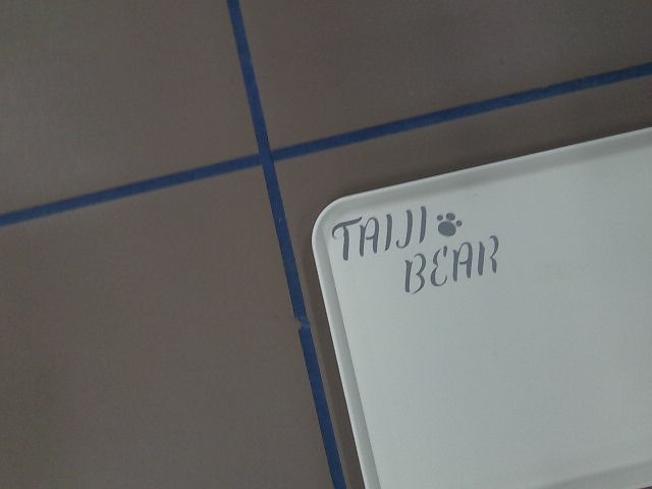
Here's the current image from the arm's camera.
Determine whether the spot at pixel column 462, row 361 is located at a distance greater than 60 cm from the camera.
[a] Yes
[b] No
b
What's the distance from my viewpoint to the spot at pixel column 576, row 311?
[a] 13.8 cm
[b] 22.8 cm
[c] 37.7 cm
c
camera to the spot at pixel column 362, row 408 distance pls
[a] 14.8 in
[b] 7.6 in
a
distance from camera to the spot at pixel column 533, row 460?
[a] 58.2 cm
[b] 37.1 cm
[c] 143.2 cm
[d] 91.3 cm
b
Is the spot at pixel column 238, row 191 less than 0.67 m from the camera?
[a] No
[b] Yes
b
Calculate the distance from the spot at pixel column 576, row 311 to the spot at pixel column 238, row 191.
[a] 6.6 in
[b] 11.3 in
b
